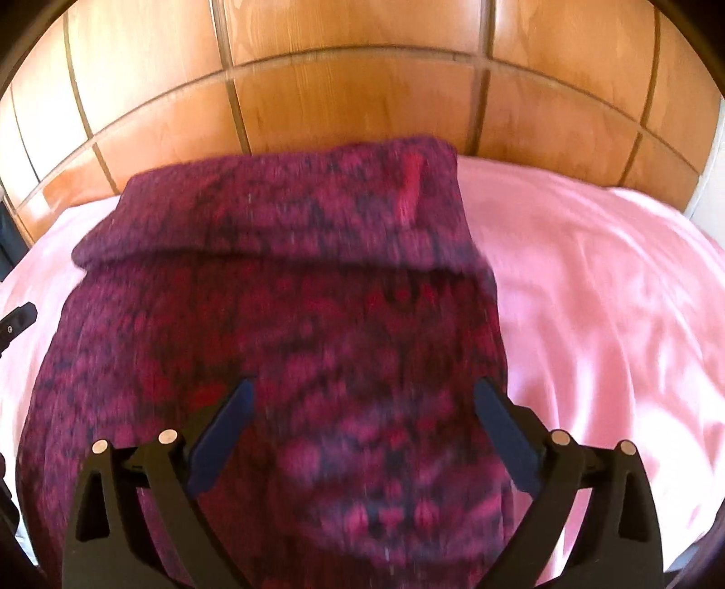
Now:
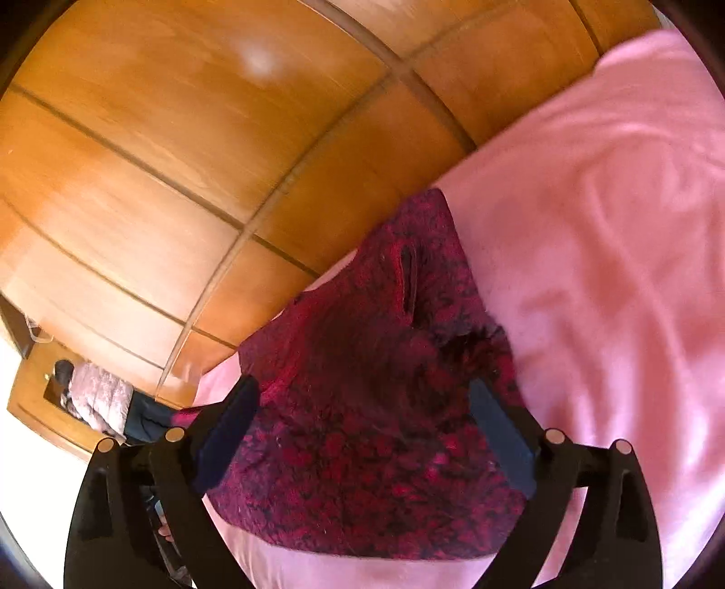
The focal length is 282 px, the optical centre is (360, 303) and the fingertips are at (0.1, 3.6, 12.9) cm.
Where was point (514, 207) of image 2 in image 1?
[509, 212]
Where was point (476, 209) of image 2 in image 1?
[469, 191]
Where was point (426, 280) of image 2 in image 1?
[426, 203]
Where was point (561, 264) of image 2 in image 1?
[546, 271]
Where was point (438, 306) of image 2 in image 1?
[439, 226]
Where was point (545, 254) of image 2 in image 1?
[534, 256]
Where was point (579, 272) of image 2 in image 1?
[560, 286]
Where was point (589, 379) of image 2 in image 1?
[558, 371]
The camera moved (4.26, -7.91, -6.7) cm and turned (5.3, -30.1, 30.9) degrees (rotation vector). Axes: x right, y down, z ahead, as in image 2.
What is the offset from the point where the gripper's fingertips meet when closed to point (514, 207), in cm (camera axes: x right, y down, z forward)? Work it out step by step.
Same point in image 1: (509, 212)
Lens distortion: too large to triangulate
Depth ≈ 23.5 cm
Right of the camera ≈ 15.1 cm
Down from the camera ≈ -9.4 cm
From the fingertips = (right, down, depth) - fingertips = (15.1, -9.4, 23.5) - (0.1, 3.6, 12.9) = (15.0, -13.0, 10.6) cm
If I closed now, would that point be between the fingertips? no
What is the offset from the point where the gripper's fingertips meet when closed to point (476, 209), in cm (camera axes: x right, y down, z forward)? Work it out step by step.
Same point in image 1: (469, 191)
Lens distortion: too large to triangulate
Depth ≈ 27.9 cm
Right of the camera ≈ 12.8 cm
Down from the camera ≈ -10.4 cm
From the fingertips = (right, down, depth) - fingertips = (12.8, -10.4, 27.9) - (0.1, 3.6, 12.9) = (12.7, -14.0, 15.0) cm
If I closed now, would that point be between the fingertips? no
